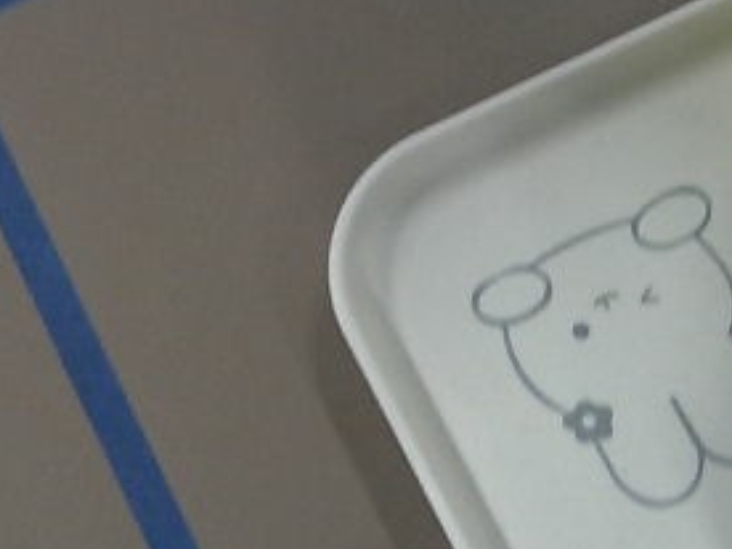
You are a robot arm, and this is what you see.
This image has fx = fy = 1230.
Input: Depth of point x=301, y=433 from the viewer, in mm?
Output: Approximately 278 mm.
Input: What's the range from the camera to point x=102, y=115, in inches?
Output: Close to 11.6 in.
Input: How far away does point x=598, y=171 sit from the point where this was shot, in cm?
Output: That's 28.6 cm.
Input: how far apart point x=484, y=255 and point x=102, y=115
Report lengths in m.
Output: Around 0.097 m.
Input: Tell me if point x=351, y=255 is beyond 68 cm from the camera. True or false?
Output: False
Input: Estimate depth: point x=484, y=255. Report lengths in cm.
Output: Close to 28.2 cm.
